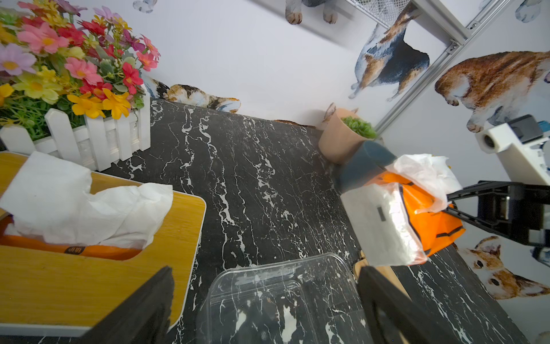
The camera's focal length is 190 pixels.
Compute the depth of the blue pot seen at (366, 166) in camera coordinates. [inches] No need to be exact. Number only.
19
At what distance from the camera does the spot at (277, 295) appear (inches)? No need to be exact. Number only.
12
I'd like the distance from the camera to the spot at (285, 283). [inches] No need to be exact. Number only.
12
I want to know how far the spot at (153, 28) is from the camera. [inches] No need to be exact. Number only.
16
